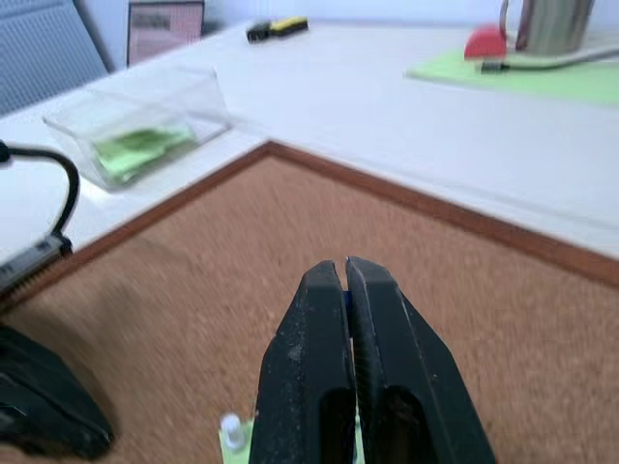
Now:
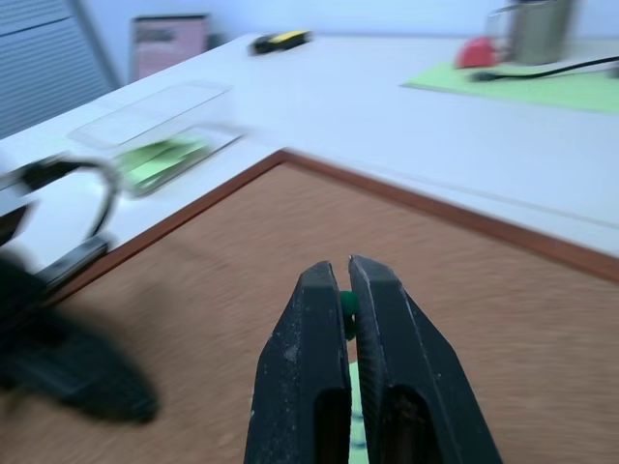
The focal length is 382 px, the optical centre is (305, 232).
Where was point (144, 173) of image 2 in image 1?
[121, 166]
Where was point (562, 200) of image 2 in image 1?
[577, 201]
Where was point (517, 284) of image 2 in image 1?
[528, 299]
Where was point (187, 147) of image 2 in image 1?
[168, 138]
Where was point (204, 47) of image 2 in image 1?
[202, 34]
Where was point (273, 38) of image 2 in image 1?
[272, 25]
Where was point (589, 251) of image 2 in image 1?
[612, 262]
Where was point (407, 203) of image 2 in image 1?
[405, 202]
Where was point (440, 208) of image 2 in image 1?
[441, 208]
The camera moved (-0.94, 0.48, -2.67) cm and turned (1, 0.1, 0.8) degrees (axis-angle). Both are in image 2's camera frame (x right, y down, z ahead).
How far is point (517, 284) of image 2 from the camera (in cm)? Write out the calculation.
In image 1: (528, 299)
Lens distortion: small
With the camera's turn undone = (528, 299) rotated by (-1, -0.1, -0.8) degrees = (529, 303)
Parallax in y = 303 - 284 = 19 px
Pixels from centre = 303 - 232 = 71 px
Depth = (focal length · move down - pixels from centre · move ahead) / parallax = (382 · 0.48 - 71 · (-2.67)) / 19 = (183.36 - (-189.57)) / 19 = 372.93 / 19 = 19.6 cm
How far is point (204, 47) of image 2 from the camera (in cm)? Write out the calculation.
In image 1: (202, 34)
Lens distortion: small
With the camera's turn undone = (202, 34) rotated by (-1, -0.1, -0.8) degrees = (200, 44)
Parallax in x = 200 - 204 = -4 px, too small to triangulate
Depth by eye ≈ 100.6 cm
